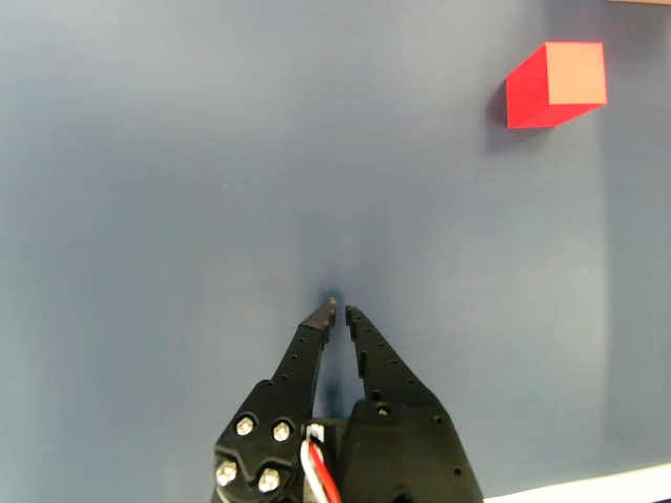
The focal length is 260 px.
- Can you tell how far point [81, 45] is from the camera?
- approx. 15.4 cm
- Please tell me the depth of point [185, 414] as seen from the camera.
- approx. 16.2 cm
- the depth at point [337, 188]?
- approx. 15.0 cm
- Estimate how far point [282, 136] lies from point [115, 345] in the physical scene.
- approx. 16.5 cm
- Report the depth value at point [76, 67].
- approx. 15.5 cm
